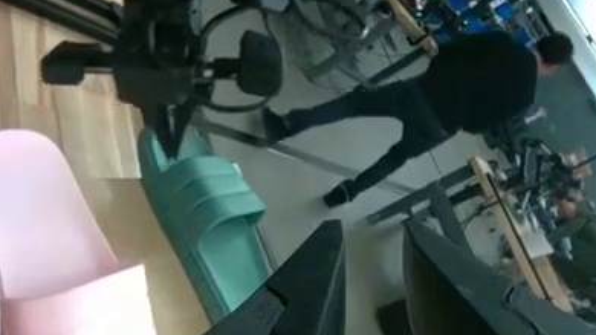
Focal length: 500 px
In three-dimensional space, how far apart are the point at [93, 87] and the point at [126, 262]?
a) 1146 millimeters b) 213 millimeters c) 374 millimeters d) 655 millimeters

c

How much more depth does the point at [350, 39] have than the point at [93, 87]?
a) 1349 millimeters b) 2810 millimeters c) 5852 millimeters

b

whats closer to the camera the point at [126, 262] or the point at [492, 334]
a) the point at [126, 262] b) the point at [492, 334]

b

What's the depth to the point at [567, 138]?
a) 1202 millimeters b) 2325 millimeters c) 4496 millimeters

c

What's the distance from my viewpoint to the point at [176, 120]?
a) 941 millimeters b) 2020 millimeters c) 439 millimeters

c

From the camera, how far is the point at [159, 303]?
a) 461 millimeters b) 224 millimeters

a

